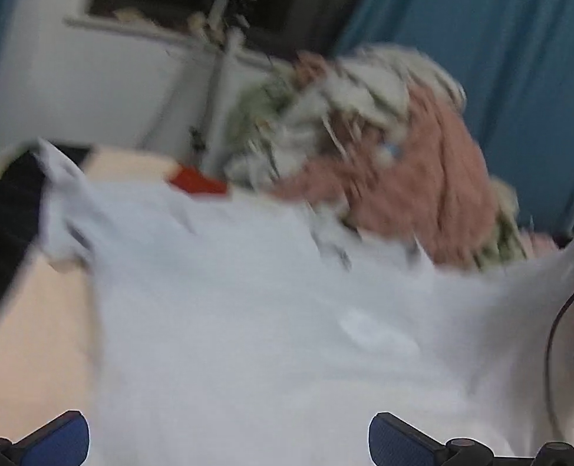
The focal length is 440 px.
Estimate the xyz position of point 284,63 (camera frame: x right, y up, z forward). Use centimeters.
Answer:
(0.7, 66.1, 161.7)

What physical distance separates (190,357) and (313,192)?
0.954 meters

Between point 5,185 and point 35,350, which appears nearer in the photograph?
point 35,350

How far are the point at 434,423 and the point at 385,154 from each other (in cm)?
96.2

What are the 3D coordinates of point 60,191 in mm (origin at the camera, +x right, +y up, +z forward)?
(-212, 47, 379)

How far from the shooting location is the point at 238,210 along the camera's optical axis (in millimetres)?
529

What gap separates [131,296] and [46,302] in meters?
0.066

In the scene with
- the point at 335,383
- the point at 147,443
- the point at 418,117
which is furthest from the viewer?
the point at 418,117

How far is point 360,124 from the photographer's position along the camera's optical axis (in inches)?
47.07

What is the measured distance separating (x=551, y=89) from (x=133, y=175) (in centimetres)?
185.7

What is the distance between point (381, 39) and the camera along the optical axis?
1.516 meters

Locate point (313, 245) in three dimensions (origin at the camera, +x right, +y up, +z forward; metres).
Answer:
(0.034, -0.015, 0.563)

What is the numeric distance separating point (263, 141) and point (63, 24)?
3.094 ft

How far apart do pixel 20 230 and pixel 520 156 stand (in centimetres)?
193.1

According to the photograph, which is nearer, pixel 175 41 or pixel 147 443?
pixel 147 443

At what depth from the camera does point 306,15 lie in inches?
64.67

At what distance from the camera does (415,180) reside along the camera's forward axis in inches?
44.52

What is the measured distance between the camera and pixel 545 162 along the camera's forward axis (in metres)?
1.766

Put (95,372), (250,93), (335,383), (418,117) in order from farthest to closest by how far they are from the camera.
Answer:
(250,93) → (418,117) → (335,383) → (95,372)

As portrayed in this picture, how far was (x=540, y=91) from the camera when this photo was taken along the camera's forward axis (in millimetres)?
1629

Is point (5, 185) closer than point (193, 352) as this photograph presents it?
No

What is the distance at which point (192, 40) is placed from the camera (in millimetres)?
1478

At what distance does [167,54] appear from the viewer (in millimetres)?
1501
